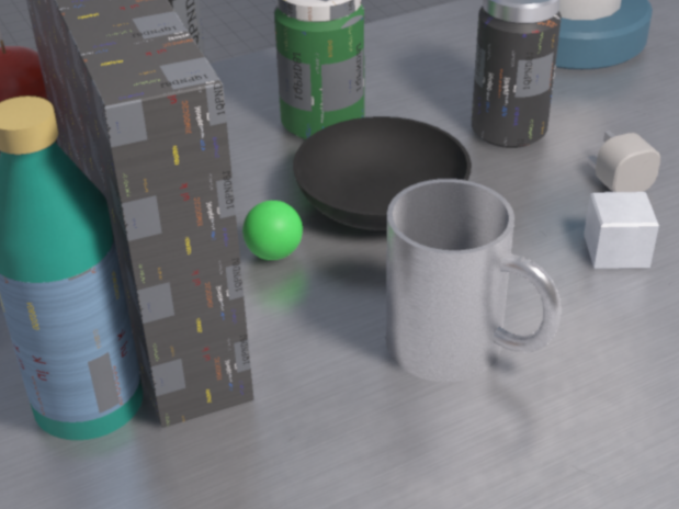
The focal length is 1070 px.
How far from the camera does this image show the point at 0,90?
80.0 cm

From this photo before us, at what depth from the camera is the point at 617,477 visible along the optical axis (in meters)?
0.57

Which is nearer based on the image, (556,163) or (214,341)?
(214,341)

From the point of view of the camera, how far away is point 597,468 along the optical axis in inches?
22.63

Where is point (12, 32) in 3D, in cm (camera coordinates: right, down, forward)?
(-71.4, -48.5, 236.5)

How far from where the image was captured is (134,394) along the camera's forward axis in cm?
60.7

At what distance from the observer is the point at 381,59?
942 millimetres

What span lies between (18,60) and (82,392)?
33.5 centimetres

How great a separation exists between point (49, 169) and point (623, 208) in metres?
0.37

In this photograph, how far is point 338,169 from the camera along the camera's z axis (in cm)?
79.2

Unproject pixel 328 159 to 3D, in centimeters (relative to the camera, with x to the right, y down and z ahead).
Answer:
(-0.8, -7.0, 79.1)

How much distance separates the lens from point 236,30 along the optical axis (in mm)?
2358

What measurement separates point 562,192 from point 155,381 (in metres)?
0.35

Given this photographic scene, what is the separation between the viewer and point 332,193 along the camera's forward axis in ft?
2.54

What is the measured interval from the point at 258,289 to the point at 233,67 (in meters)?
0.30

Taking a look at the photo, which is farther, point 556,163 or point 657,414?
point 556,163

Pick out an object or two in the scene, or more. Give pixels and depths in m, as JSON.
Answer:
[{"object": "bottle", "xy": [58, 279], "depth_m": 0.529}, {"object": "ball", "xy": [272, 229], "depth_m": 0.696}, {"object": "block", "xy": [620, 230], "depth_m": 0.688}, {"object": "plug", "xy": [625, 162], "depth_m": 0.751}]
